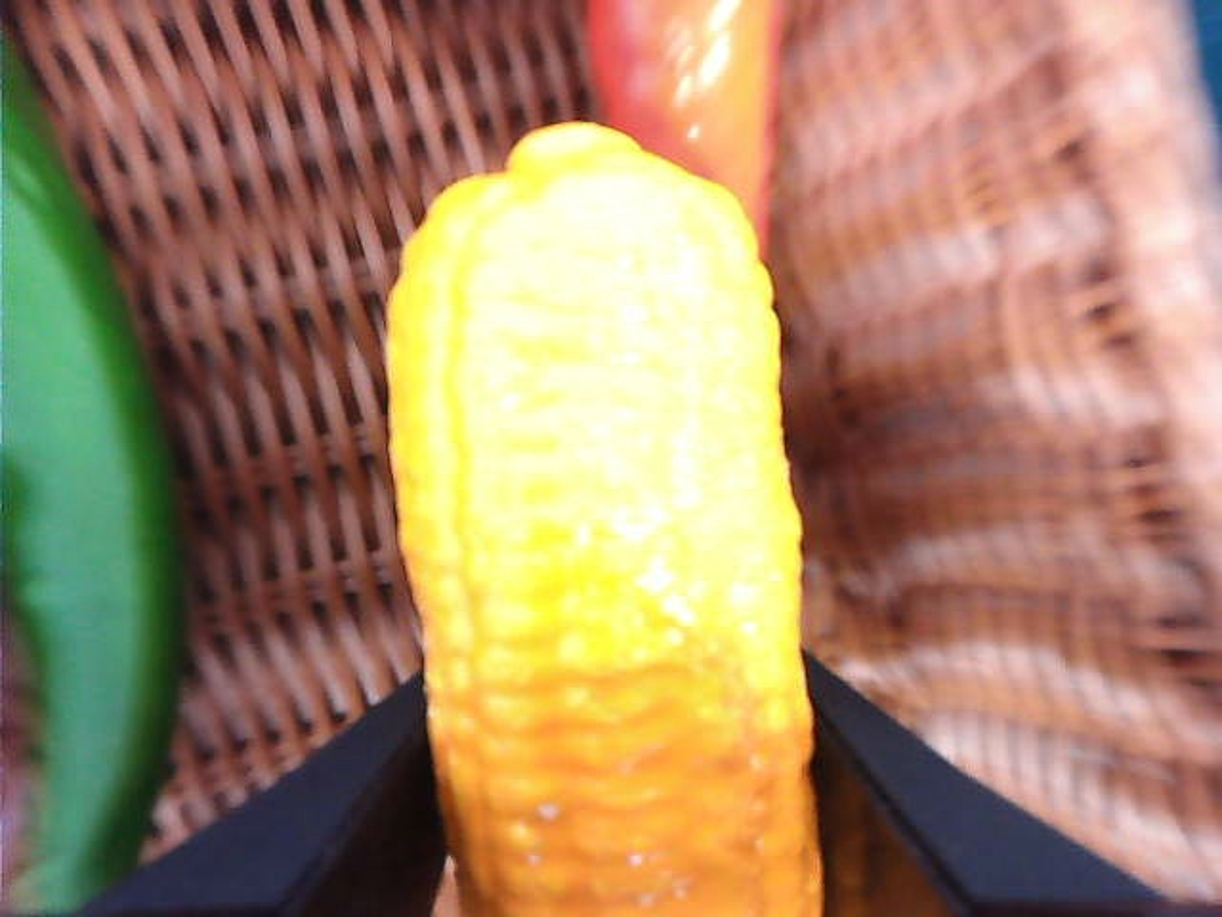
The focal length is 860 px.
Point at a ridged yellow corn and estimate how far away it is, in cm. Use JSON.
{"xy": [602, 537], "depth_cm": 7.9}
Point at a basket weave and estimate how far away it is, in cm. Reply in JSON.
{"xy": [270, 287], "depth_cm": 13.4}
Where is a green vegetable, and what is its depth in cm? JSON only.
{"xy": [77, 575], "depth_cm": 11.7}
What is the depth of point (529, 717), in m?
0.078
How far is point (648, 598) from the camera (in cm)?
8.0
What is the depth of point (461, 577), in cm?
8.0
